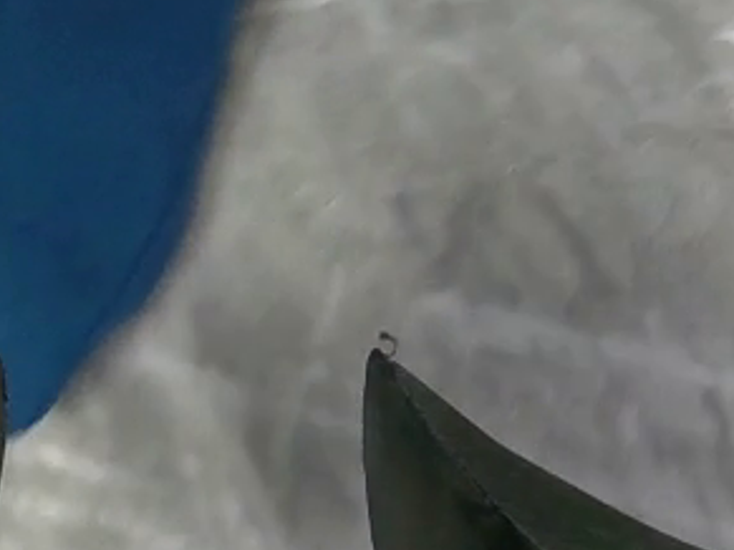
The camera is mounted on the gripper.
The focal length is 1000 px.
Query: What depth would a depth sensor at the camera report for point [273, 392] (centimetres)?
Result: 19.1
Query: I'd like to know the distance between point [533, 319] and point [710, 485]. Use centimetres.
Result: 4.2
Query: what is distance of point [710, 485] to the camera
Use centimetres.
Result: 18.1
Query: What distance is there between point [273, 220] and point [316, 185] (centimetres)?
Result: 1.1
